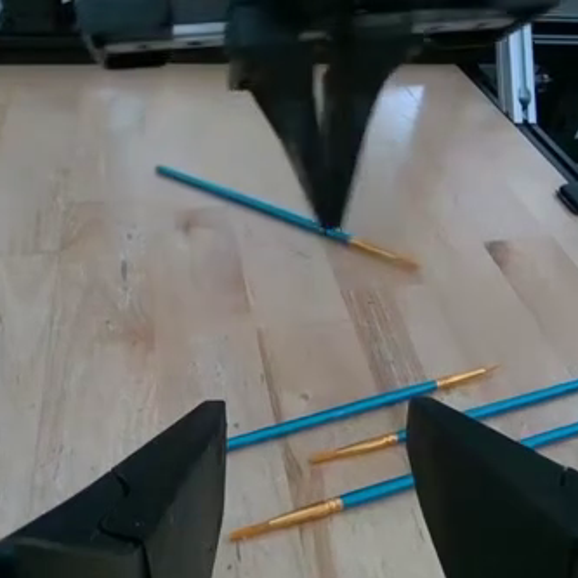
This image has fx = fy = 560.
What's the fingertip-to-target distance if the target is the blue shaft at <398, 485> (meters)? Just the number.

0.119

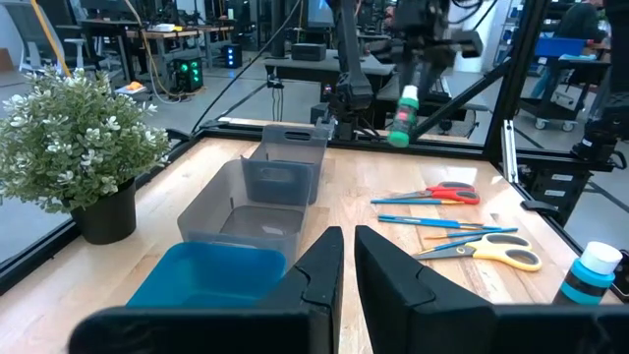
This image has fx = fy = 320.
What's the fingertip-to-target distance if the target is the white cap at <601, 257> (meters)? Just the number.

0.341

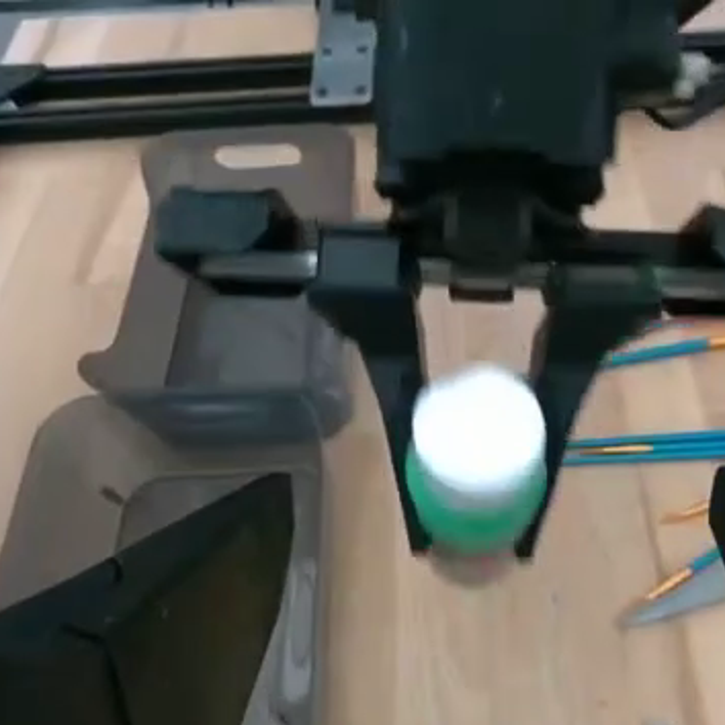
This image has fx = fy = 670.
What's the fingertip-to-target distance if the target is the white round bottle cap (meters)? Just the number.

0.045

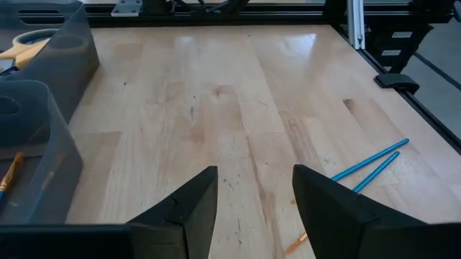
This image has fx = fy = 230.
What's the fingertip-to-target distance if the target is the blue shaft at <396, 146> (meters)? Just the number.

0.227

